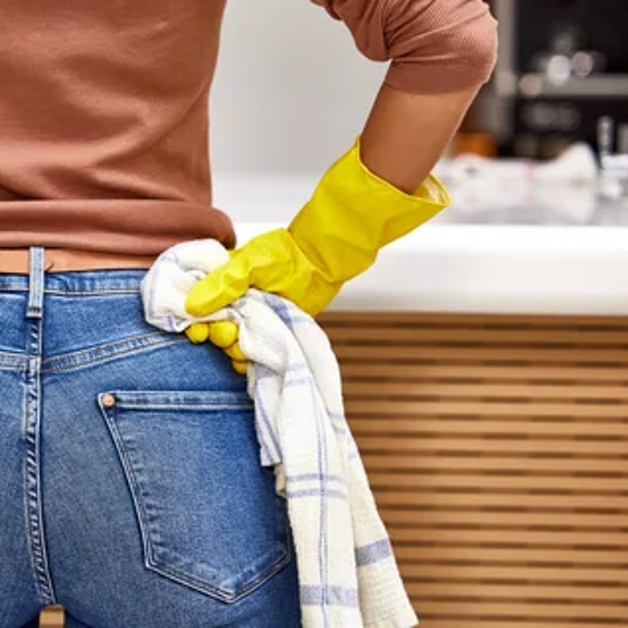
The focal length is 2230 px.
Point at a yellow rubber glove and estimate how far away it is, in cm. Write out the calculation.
Pixel: (316, 245)
Opposite edges: (186, 330), (431, 176)
Size in the image = √((431 − 186)² + (330 − 176)²) = 289 px
True size ≈ 19.5 cm
Distance from the camera = focal length × true size ÷ size in the image = 2230 × 19.5 ÷ 289 = 150.5 cm
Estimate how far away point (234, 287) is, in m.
1.460
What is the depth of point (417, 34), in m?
1.393
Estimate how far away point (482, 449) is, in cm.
175.1
